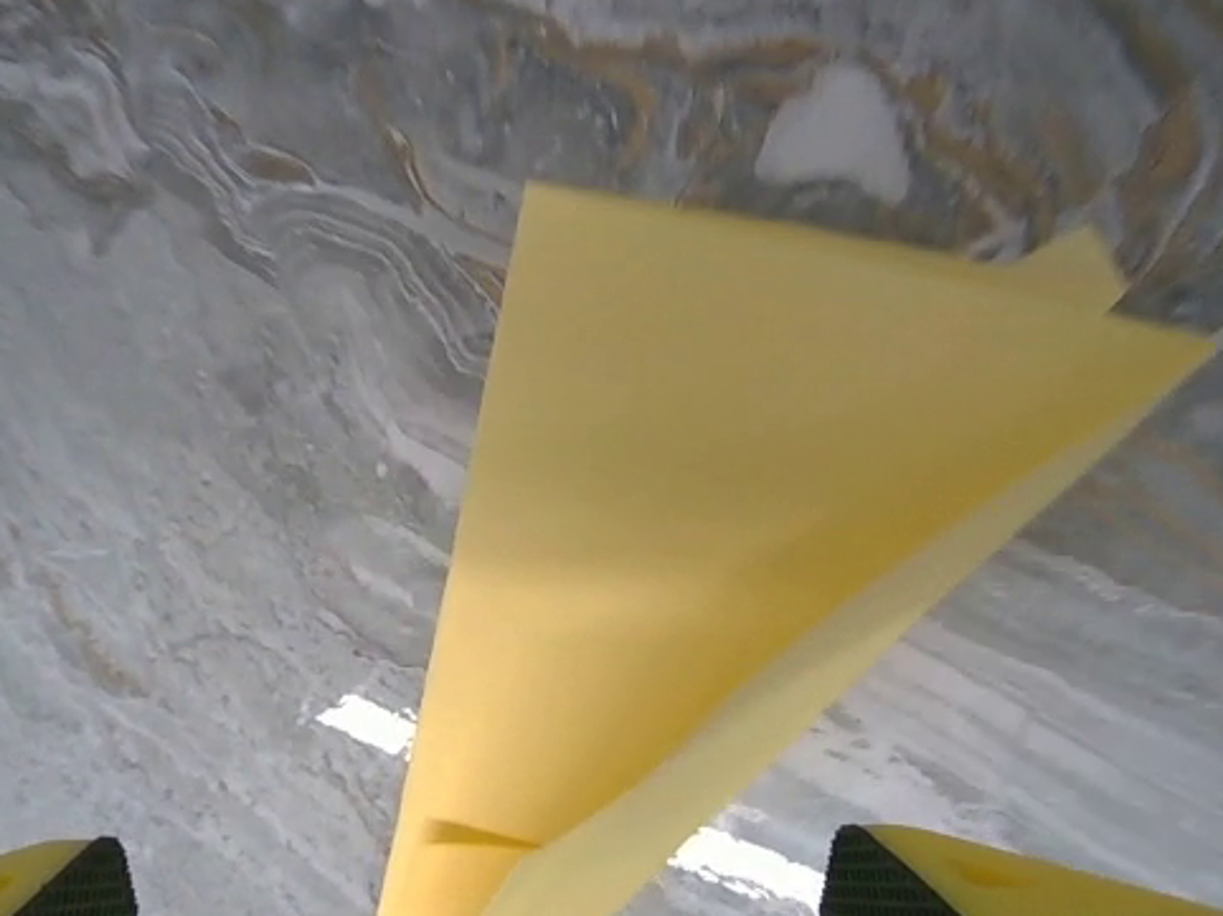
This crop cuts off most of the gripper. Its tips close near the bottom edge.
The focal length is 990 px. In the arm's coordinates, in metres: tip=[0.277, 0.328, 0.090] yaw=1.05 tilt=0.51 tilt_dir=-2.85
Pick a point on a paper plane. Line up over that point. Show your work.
Paper plane: pixel (719, 556)
Spot straight below the gripper: (644, 685)
Error right in the picture ≈ 0.011 m
Error up in the picture ≈ 0.020 m
Picture right, in the arm's axes = (cos(yaw), sin(yaw)) = (cos(1.05), sin(1.05)) = (0.498, 0.867)
Picture up, in the arm's axes = (-sin(yaw), cos(yaw)) = (-0.867, 0.498)
Move = error right · picture right + error up · picture up = 0.011 · (0.498, 0.867) + 0.020 · (-0.867, 0.498) = (-0.012, 0.019) m
Target = tip + move = (0.277, 0.328) + (-0.012, 0.019) = (0.265, 0.347) m
Length of the move = √((-0.012)² + 0.019²) = 0.022 m
Lined up before moving (within 0.02 m)? 0.022 ≥ 0.02, so no
